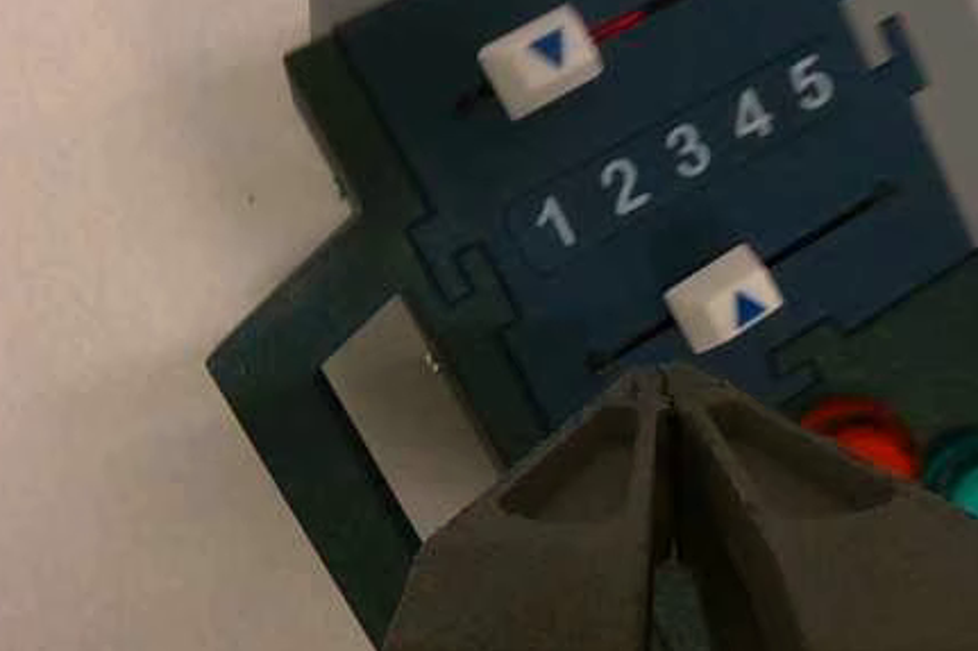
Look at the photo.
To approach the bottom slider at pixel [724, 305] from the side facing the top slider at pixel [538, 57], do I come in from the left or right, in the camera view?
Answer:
left
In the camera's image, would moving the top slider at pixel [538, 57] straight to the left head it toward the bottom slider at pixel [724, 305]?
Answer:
no
